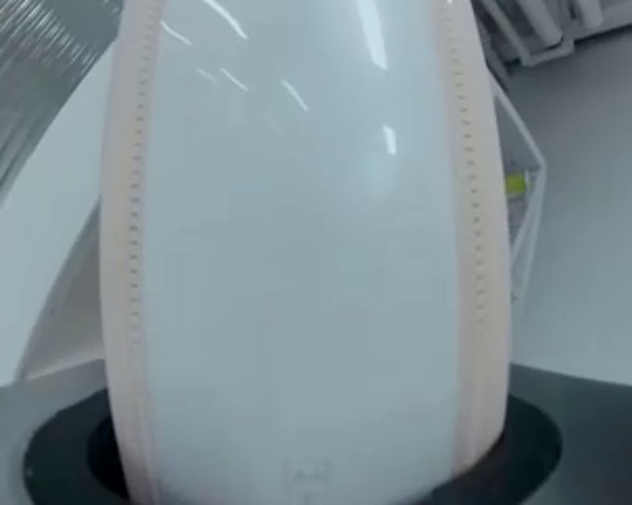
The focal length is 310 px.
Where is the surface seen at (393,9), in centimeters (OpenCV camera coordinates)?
(1.9, -5.6, 5.9)

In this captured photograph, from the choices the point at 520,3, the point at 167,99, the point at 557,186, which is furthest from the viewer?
the point at 557,186

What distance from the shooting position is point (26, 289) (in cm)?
16.5

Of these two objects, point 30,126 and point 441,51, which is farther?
point 30,126

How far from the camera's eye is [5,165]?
5.83 inches

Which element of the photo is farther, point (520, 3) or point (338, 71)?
point (520, 3)

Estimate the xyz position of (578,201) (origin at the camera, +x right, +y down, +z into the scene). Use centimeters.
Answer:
(86.3, -13.1, 86.5)

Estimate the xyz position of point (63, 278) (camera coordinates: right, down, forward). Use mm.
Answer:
(-173, 25, 184)

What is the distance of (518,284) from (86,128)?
72.0cm

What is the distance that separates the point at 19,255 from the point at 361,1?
23.8 cm

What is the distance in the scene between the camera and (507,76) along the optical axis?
1.170m

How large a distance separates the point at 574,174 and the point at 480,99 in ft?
3.954

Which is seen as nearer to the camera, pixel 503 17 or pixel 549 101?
pixel 503 17

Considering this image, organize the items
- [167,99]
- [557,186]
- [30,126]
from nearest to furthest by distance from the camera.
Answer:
[167,99], [30,126], [557,186]

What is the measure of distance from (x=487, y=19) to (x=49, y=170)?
1426 millimetres

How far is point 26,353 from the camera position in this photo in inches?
6.71

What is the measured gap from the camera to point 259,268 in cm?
6.3

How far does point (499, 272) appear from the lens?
6.5 centimetres

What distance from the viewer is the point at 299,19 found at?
58 millimetres

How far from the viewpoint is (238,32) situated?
0.058 metres

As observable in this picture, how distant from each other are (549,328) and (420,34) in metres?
1.054

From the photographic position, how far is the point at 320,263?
0.063 m
